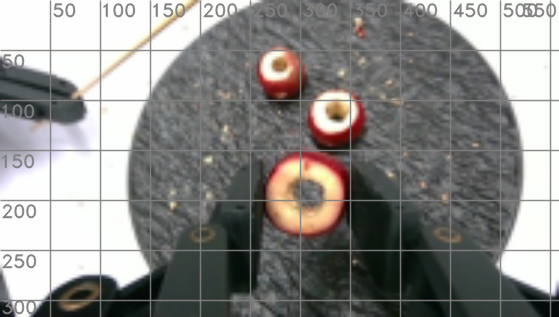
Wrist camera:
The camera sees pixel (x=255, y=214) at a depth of 79 millimetres.
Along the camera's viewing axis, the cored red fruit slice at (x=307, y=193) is 165 millimetres out.
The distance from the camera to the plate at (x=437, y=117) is 156 millimetres.
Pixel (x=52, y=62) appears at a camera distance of 263 millimetres.
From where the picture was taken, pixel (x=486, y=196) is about 135 millimetres away.
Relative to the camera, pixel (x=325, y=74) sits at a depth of 184 millimetres.
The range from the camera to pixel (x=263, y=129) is 184 millimetres.
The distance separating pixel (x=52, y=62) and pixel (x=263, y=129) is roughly 218 millimetres.
